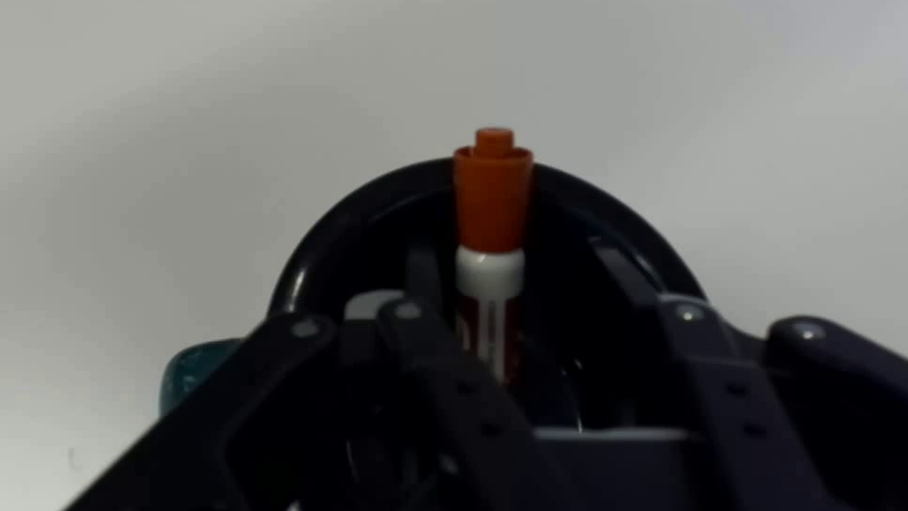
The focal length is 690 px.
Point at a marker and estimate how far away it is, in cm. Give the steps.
Location: (494, 163)
Opposite edges: (456, 252), (524, 257)
Size in pixels = sqrt((524 - 456)**2 + (257 - 252)**2) = 68 px
True size ~ 1.6 cm
Distance from the camera = focal length * true size / size in pixels = 690 * 1.6 / 68 = 16.2 cm
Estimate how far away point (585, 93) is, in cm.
30.3
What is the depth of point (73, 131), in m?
0.29
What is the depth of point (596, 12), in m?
0.33
